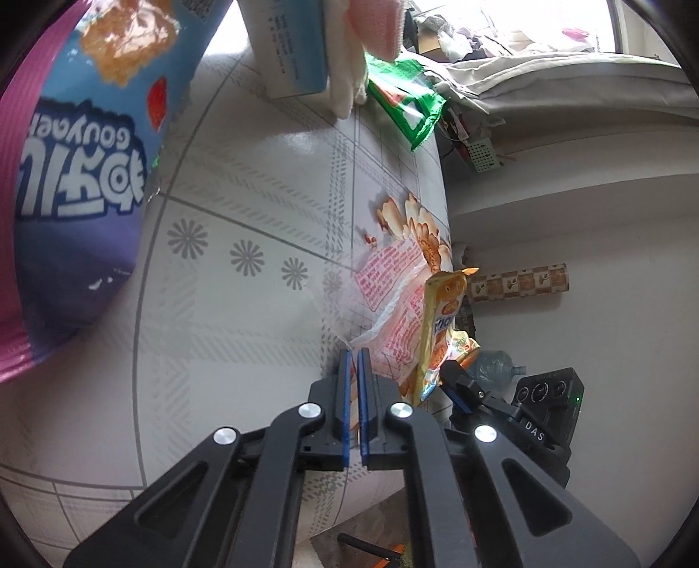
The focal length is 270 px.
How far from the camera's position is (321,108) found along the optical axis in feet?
0.537

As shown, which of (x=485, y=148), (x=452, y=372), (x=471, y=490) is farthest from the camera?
(x=485, y=148)

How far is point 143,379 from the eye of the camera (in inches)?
2.71

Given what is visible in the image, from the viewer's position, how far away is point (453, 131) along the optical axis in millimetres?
859

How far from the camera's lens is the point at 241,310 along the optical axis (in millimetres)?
105

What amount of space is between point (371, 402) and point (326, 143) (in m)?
0.160

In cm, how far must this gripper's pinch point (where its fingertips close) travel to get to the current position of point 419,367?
5.4

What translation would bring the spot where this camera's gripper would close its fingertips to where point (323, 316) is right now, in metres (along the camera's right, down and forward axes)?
(-0.013, -0.023, 0.011)

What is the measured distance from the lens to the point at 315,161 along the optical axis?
0.498 feet

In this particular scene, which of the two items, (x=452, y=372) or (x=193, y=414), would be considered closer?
(x=193, y=414)

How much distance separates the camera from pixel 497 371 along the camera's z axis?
4.334ft

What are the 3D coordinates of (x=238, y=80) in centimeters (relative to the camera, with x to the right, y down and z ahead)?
(-6.4, -12.3, 10.9)

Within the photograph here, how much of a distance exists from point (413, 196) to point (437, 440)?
24.1 centimetres

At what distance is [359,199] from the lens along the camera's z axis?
7.19 inches

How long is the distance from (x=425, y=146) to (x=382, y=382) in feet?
1.135

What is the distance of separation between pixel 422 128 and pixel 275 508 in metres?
0.285

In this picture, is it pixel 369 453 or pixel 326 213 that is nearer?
pixel 369 453

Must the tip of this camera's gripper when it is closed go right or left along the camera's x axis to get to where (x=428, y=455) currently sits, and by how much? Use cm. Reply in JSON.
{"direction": "right", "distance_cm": 2.0}

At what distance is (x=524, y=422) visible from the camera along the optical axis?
15.3 cm

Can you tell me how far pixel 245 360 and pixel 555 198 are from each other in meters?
1.418

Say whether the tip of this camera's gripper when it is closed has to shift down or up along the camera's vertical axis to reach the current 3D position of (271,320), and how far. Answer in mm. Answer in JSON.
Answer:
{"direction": "up", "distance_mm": 23}

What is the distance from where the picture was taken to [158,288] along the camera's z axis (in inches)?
3.10

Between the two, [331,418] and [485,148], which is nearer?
[331,418]

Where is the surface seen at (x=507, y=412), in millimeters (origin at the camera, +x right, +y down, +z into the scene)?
(115, 85, 157)

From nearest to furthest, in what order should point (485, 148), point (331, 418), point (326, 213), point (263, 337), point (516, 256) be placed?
point (331, 418) < point (263, 337) < point (326, 213) < point (485, 148) < point (516, 256)

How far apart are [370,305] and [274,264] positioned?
68 mm

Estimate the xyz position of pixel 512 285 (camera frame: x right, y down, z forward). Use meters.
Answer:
(0.937, -0.051, 1.350)
